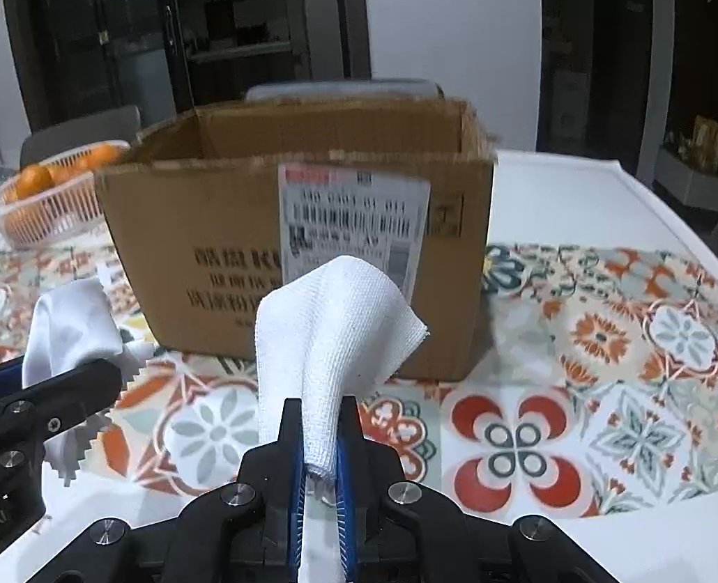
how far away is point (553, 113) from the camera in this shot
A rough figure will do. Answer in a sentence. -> The distance between the lens and point (553, 113) is 296 cm.
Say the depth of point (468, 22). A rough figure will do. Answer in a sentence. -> Looking through the camera, point (468, 22) is about 115 cm away.
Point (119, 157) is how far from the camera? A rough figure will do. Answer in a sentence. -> The camera sees point (119, 157) at a depth of 24 cm.
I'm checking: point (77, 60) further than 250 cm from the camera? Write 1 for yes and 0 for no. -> 0
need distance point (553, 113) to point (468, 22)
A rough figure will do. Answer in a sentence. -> The actual distance between point (553, 113) and point (468, 22) is close to 223 cm.
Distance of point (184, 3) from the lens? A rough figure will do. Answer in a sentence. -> In camera coordinates, point (184, 3) has a depth of 280 cm.
